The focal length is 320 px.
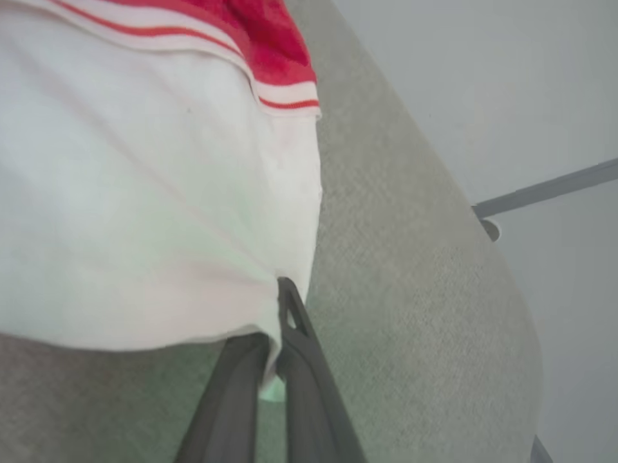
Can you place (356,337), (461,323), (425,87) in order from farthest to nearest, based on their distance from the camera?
(425,87), (461,323), (356,337)

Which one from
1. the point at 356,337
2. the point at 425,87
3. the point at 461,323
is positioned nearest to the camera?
the point at 356,337

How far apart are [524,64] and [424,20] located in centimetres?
9.5

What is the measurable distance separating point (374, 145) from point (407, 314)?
0.378 ft

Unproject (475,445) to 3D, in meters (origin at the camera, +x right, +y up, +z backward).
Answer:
(0.119, -0.154, -0.239)

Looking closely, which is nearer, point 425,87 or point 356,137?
point 356,137

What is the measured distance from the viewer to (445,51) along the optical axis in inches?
12.38

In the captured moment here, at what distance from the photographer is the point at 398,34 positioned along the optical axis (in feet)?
1.050

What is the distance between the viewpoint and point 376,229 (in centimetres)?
21.0

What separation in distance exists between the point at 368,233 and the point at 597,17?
24.9 cm

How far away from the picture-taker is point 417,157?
25.7cm

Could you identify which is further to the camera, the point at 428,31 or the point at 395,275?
the point at 428,31

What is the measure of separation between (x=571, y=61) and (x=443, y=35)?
0.104m

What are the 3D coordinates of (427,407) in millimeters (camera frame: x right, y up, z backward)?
(74, -111, -210)

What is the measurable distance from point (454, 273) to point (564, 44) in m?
0.209

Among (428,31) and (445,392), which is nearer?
(445,392)

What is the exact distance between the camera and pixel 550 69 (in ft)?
0.953

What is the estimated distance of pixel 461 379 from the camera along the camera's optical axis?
0.237 meters

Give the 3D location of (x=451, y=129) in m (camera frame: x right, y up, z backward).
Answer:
(0.154, 0.111, -0.366)

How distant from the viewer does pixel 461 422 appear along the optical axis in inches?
9.14

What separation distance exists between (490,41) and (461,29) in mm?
27

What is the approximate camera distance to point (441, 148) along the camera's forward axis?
38.5 cm

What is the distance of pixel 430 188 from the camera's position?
0.259 metres
